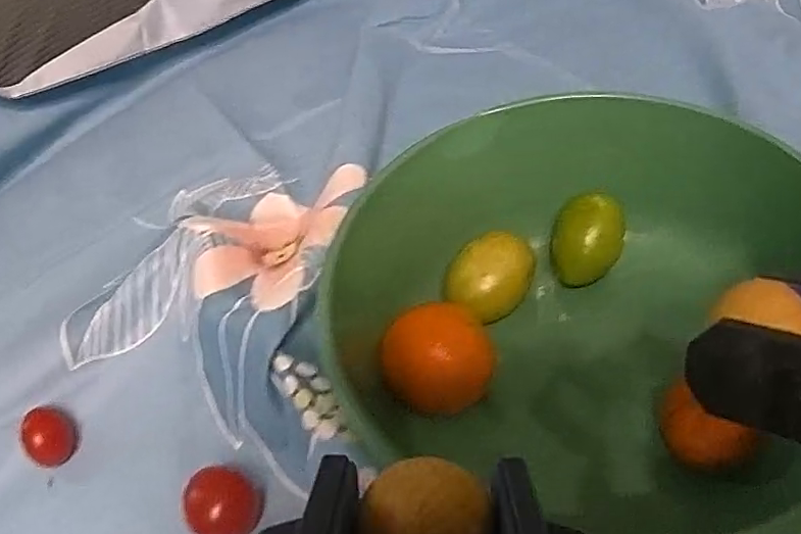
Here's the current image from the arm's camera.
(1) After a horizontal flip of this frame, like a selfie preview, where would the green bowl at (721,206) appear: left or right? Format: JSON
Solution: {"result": "left"}
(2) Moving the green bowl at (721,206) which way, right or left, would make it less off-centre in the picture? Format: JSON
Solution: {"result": "left"}
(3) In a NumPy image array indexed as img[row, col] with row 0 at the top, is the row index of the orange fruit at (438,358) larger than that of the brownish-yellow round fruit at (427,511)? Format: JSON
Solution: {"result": "no"}
